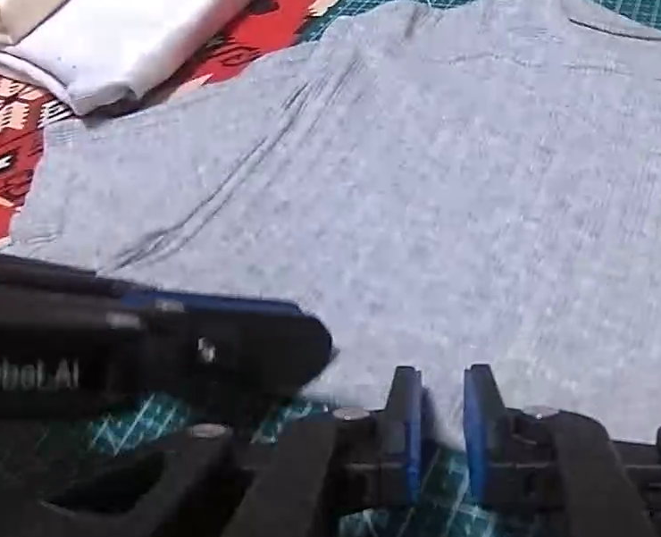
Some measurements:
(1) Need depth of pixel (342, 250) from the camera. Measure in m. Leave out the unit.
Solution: 0.222
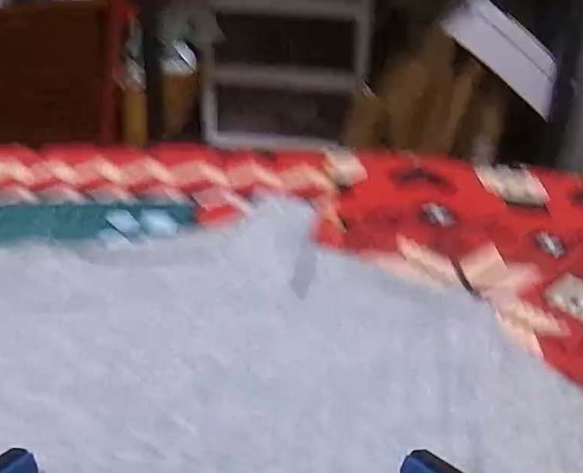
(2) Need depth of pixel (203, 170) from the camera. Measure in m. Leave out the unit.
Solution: 0.348
